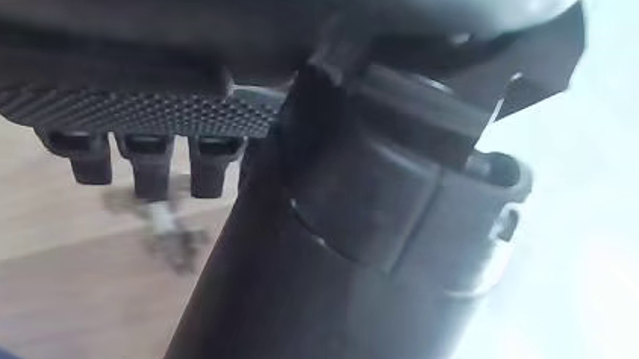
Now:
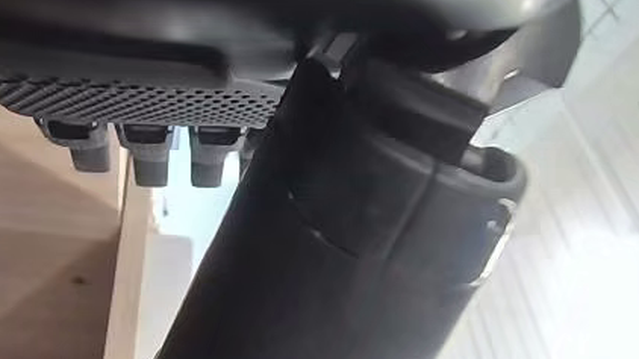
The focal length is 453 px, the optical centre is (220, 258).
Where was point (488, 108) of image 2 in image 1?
on the gripper
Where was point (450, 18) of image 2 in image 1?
on the gripper
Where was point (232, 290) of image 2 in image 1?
on the gripper
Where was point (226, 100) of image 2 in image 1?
on the gripper
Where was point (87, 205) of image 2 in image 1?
hidden
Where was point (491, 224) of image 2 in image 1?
on the gripper
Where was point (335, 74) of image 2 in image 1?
on the gripper
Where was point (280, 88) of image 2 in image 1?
on the gripper
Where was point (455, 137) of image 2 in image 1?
on the gripper
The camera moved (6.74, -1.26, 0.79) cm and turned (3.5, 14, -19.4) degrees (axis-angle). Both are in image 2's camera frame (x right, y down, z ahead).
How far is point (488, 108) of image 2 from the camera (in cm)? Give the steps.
Match in image 1: it moves with the camera, so can't triangulate
Depth by eye ≈ 4.9 cm
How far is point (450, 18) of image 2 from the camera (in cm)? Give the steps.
Match in image 1: it moves with the camera, so can't triangulate
Depth by eye ≈ 4.4 cm
